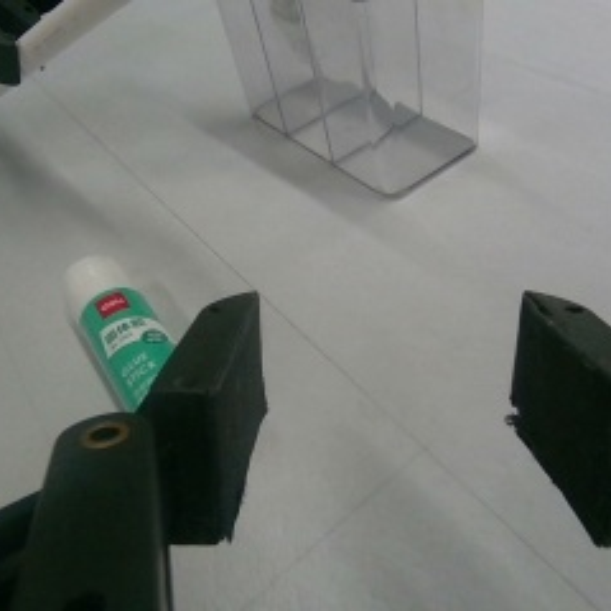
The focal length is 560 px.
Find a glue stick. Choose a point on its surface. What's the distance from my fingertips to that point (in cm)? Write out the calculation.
Where the fingertips would meet: pixel (383, 336), depth ≈ 11.2 cm
Glue stick: pixel (113, 316), depth ≈ 19.0 cm
Ahead = object depth - fingertip depth = 19.0 - 11.2 = 7.8 cm
Right of the fingertips ≈ -8.7 cm
Down from the fingertips ≈ -0.2 cm
Straight-line distance = √(ahead² + right² + down²) = √(7.8² + (-8.7)² + (-0.2)²) = 11.7 cm
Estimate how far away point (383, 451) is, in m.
0.17
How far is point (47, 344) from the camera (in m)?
0.22
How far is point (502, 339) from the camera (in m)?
0.19
